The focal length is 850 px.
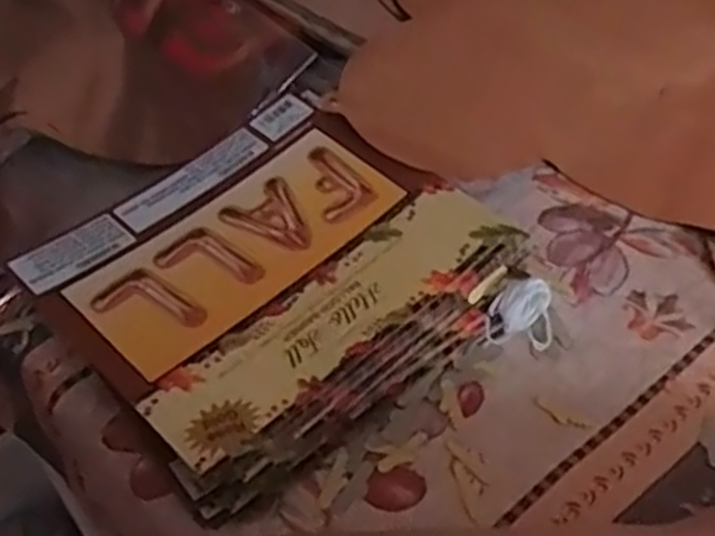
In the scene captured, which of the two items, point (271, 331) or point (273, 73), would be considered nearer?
point (271, 331)

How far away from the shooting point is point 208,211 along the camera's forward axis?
44.6cm

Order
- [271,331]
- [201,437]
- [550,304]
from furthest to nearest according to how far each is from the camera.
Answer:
[550,304], [271,331], [201,437]

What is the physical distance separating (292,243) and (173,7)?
8.42 inches

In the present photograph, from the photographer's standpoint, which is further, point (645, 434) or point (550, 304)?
point (550, 304)

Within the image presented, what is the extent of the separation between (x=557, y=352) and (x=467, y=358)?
0.05 metres

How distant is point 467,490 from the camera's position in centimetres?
37.7

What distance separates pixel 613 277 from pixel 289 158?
18.9cm

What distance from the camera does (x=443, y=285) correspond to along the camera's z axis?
41.9 cm

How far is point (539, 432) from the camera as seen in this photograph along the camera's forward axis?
396 millimetres

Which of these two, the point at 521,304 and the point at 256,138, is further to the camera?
the point at 256,138

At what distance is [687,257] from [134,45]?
36.6cm

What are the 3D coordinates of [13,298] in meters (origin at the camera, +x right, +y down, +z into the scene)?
(-0.179, 0.016, 0.442)

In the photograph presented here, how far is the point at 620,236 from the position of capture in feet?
1.56

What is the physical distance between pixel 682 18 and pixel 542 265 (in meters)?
0.23

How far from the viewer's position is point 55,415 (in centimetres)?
40.7

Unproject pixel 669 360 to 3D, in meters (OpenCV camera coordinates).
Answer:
(0.157, 0.047, 0.422)

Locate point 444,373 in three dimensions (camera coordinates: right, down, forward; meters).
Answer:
(0.043, 0.052, 0.416)

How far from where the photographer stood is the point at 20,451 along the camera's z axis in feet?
2.80

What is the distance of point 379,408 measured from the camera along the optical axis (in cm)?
39.8

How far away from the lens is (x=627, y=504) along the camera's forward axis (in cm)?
37.4

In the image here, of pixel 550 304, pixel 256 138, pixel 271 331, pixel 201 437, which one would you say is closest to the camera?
pixel 201 437

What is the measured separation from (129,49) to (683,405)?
39.4 centimetres
